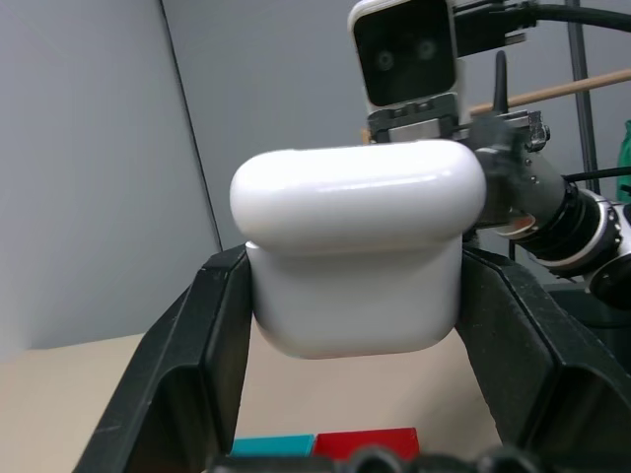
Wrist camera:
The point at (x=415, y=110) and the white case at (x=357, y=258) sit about 118mm from each other.
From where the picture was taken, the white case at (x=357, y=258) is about 82mm away.
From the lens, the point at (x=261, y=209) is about 72mm away.
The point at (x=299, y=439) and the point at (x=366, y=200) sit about 268mm from each other.
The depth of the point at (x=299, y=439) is 287mm.
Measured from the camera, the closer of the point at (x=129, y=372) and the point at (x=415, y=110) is the point at (x=129, y=372).
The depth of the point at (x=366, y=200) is 70mm.
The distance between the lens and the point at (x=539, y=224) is 274mm.
